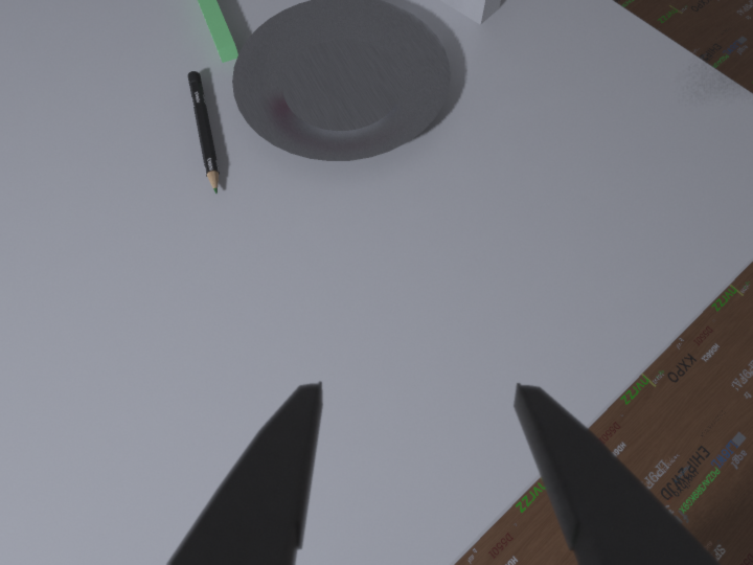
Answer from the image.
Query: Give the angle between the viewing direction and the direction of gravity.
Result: 24°
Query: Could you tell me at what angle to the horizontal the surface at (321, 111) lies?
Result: 0°
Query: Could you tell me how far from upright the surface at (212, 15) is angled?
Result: 90°
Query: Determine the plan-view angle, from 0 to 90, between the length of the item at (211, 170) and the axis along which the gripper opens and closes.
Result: 74°
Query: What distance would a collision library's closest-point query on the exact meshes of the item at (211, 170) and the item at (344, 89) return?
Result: 2.6 cm
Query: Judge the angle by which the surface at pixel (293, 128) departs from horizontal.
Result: 20°
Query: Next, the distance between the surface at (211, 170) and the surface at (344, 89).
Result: 12.5 cm
